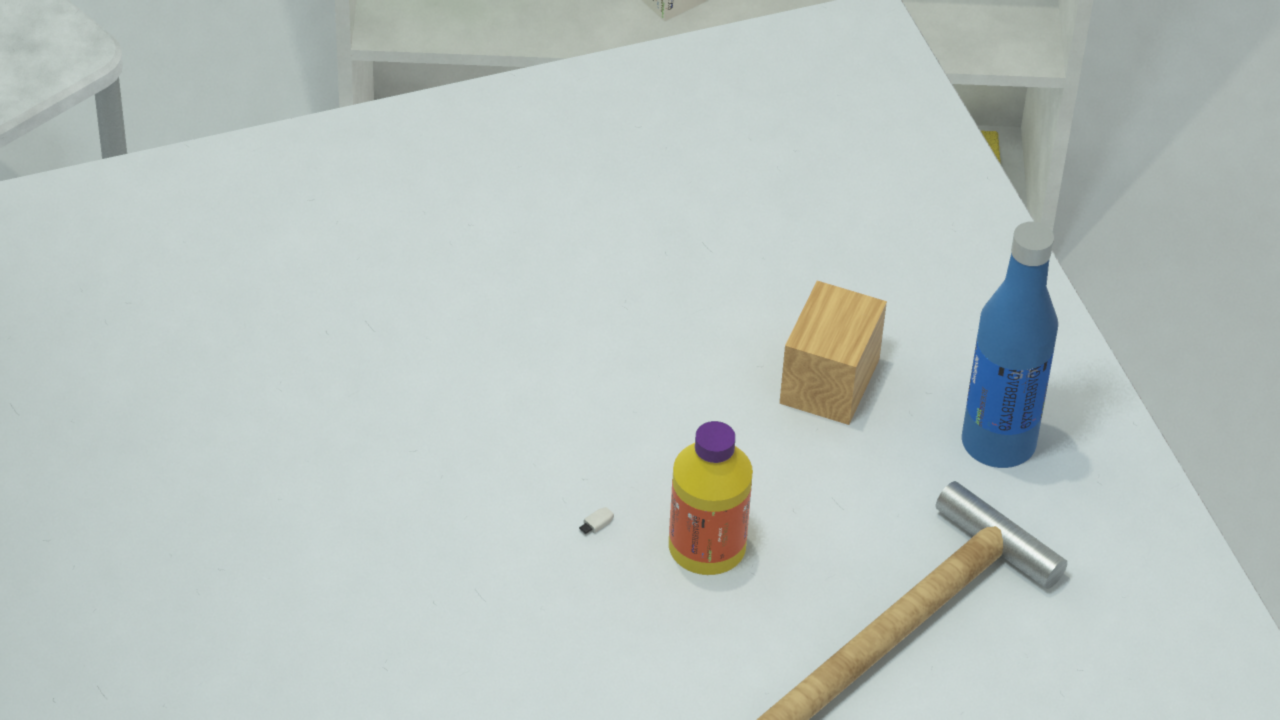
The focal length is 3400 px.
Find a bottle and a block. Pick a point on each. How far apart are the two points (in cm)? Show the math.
Bottle: pixel (1013, 356), depth ≈ 258.6 cm
Block: pixel (832, 352), depth ≈ 266.5 cm
Difference in the image plane ≈ 13.3 cm
Depth difference = 266.5 − 258.6 = 7.9 cm
Distance = √(difference in the image plane² + depth difference²) = √(13.3² + 7.9²) = 15.5 cm
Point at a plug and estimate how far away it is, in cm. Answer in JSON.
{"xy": [597, 520], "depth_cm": 262.2}
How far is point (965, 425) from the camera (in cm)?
268.1
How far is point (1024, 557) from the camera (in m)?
2.594
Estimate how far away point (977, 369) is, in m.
2.625
